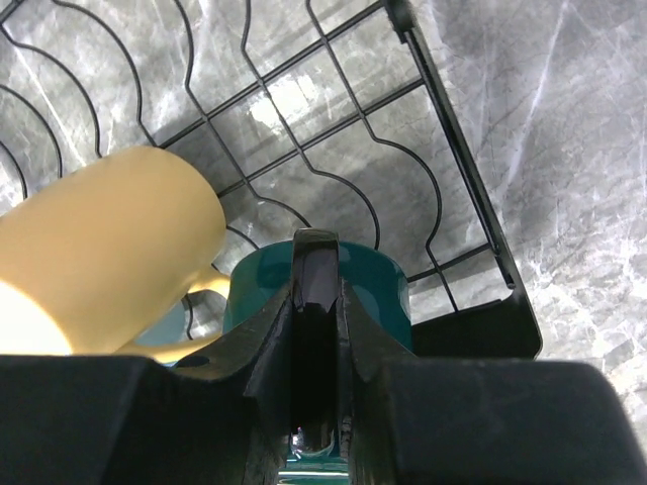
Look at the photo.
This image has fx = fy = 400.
The distance from the yellow cup located at <101, 252> to point <83, 87> is 13.4 centimetres.
In camera coordinates, the yellow cup located at <101, 252> has a depth of 15.0 centimetres.
When the dark teal cup located at <376, 287> and point <241, 173> are compared by distance to the camera, the closer is the dark teal cup located at <376, 287>.
